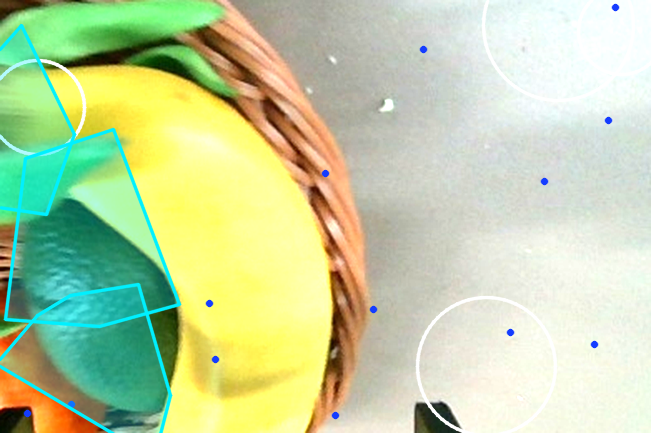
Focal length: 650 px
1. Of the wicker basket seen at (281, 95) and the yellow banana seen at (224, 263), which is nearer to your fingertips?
The yellow banana
